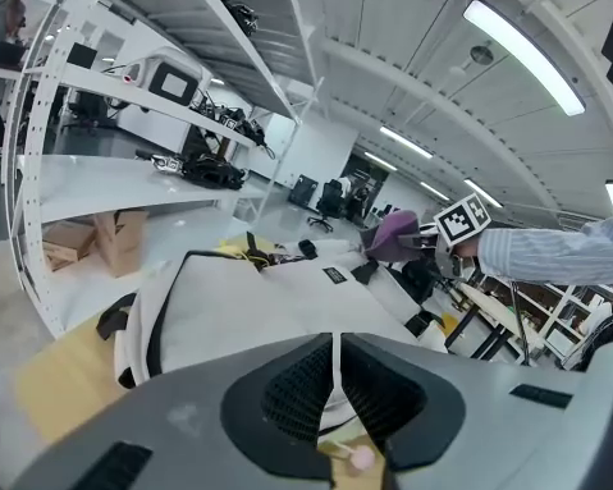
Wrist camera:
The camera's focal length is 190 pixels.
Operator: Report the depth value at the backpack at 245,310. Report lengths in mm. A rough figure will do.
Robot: approximately 217 mm
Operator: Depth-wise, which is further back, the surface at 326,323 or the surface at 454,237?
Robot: the surface at 454,237
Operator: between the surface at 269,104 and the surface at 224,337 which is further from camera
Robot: the surface at 269,104
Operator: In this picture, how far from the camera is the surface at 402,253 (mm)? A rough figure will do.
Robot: approximately 442 mm
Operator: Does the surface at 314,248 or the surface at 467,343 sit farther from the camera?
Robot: the surface at 467,343
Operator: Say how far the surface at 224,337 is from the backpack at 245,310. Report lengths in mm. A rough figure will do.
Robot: approximately 49 mm
